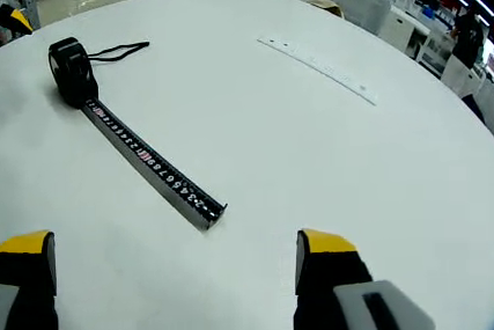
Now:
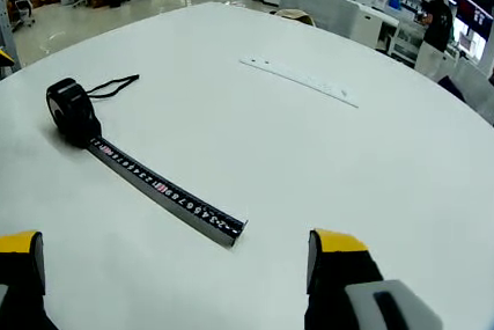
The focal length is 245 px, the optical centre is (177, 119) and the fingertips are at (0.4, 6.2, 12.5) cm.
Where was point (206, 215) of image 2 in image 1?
[185, 192]
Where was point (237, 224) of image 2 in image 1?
[216, 207]
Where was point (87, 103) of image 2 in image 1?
[85, 63]
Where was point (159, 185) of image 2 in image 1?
[142, 153]
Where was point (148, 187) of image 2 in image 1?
[132, 153]
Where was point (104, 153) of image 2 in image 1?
[96, 115]
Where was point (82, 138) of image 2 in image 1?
[78, 98]
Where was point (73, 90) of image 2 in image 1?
[73, 49]
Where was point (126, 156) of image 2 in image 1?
[117, 120]
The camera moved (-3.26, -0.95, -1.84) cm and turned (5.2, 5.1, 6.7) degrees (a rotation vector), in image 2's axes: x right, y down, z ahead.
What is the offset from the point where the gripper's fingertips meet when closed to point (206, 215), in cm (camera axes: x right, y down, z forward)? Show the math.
In image 1: (185, 192)
Lens distortion: small
Corrected for the turn = (185, 192) rotated by (-5.2, -5.1, -6.7) degrees = (173, 217)
Disparity in x = 173 − 206 = -33 px
Pixels from centre = 173 − 177 = -4 px
Depth = (focal length × move right − pixels from centre × move ahead) / disparity = (245 × (-3.26) − (-4) × (-1.84)) / (-33) = (-798.7 − 7.36) / (-33) = -806.06 / (-33) = 24.4 cm
Right of the camera ≈ 3.0 cm
Down from the camera ≈ 10.2 cm
Offset = (right, down, depth) − fingertips = (3.0, 10.2, 24.4) − (0.4, 6.2, 12.5) = (2.6, 4.0, 11.9) cm
Would closing now pinch that exact spot? no
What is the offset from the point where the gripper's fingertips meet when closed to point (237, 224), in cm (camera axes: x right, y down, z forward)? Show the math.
In image 1: (216, 207)
Lens distortion: too large to triangulate
Estimated depth ≈ 22.6 cm
Right of the camera ≈ 6.1 cm
Down from the camera ≈ 10.6 cm
Offset = (right, down, depth) − fingertips = (6.1, 10.6, 22.6) − (0.4, 6.2, 12.5) = (5.7, 4.4, 10.1) cm
Would closing now pinch that exact spot? no
